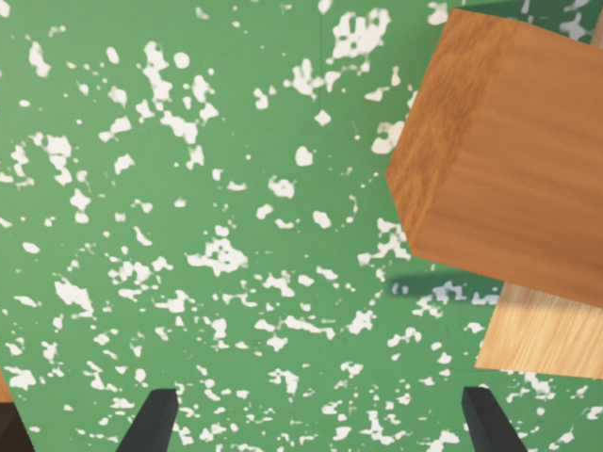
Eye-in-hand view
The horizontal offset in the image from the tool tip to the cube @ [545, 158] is 0.043 m right.
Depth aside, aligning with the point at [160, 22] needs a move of 0.043 m left and 0.086 m up.
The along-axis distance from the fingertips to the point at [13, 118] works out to 0.049 m.
